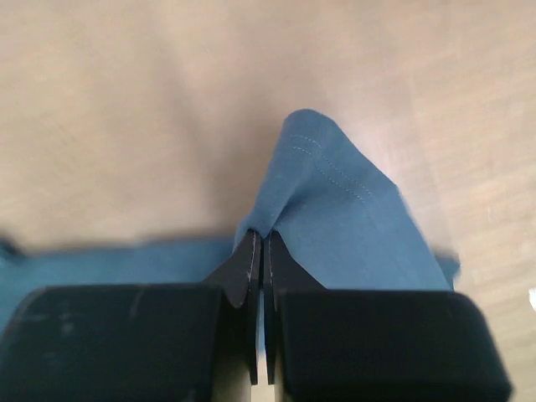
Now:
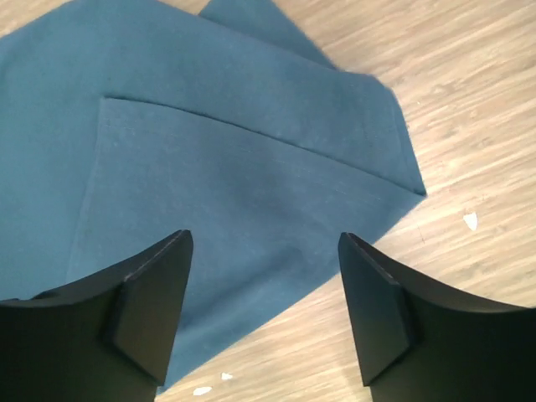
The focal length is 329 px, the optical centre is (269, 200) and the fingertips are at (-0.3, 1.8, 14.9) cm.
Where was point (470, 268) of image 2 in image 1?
[526, 339]
